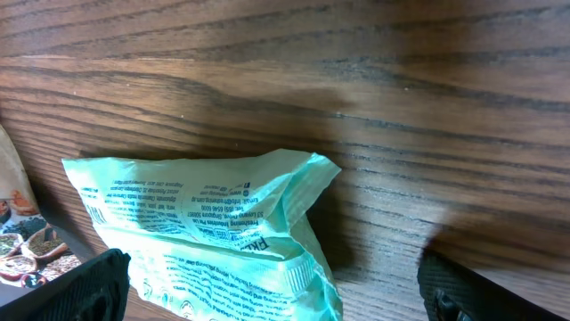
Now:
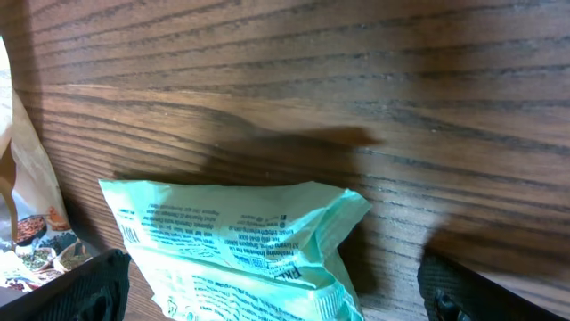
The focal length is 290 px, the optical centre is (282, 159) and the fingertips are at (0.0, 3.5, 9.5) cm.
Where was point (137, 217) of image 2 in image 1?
[101, 194]
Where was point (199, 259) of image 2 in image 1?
[168, 237]
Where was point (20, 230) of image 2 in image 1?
out of view
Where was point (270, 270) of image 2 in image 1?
[235, 242]
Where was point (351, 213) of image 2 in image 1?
[319, 178]
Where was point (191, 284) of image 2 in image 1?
[163, 264]
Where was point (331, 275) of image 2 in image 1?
[300, 245]
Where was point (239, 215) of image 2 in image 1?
[202, 186]
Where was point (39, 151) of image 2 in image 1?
[0, 132]
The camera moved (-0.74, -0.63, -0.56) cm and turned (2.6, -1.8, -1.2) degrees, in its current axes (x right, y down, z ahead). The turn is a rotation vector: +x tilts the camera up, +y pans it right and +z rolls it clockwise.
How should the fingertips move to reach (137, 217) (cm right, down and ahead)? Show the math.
Match in image 1: (101, 194)
Lens distortion: small
With the camera's turn undone = (101, 194) rotated by (-2.6, 1.8, 1.2) degrees = (112, 203)
Parallax in x = 112 - 137 = -25 px
Pixels from centre = 112 - 282 = -170 px
Depth = (focal length * move right - pixels from centre * move ahead) / parallax = (290 * (-0.74) - (-170) * (-0.56)) / (-25) = (-214.6 - 95.2) / (-25) = -309.8 / (-25) = 12.4 cm
Right of the camera = (x - centre x) * depth / focal length = (137 - 282) * 12.4 / 290 = -6.2 cm
Down from the camera = (y - centre y) * depth / focal length = (217 - 159) * 12.4 / 290 = 2.5 cm
Offset = (right, down, depth) - fingertips = (-6.2, 2.5, 12.4) - (0.0, 3.5, 9.5) = (-6.2, -1.0, 2.9) cm
Would the fingertips close on that exact spot? no
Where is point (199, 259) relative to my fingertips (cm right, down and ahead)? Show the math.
Match in image 1: (168, 237)
Lens distortion: small
With the camera's turn undone = (168, 237) rotated by (-2.6, 1.8, 1.2) degrees = (175, 248)
Parallax in x = 175 - 199 = -24 px
Pixels from centre = 175 - 282 = -107 px
Depth = (focal length * move right - pixels from centre * move ahead) / parallax = (290 * (-0.74) - (-107) * (-0.56)) / (-24) = (-214.6 - 59.92) / (-24) = -274.52 / (-24) = 11.4 cm
Right of the camera = (x - centre x) * depth / focal length = (199 - 282) * 11.4 / 290 = -3.3 cm
Down from the camera = (y - centre y) * depth / focal length = (259 - 159) * 11.4 / 290 = 3.9 cm
Offset = (right, down, depth) - fingertips = (-3.3, 3.9, 11.4) - (0.0, 3.5, 9.5) = (-3.3, 0.4, 1.9) cm
Would the fingertips close on that exact spot? no
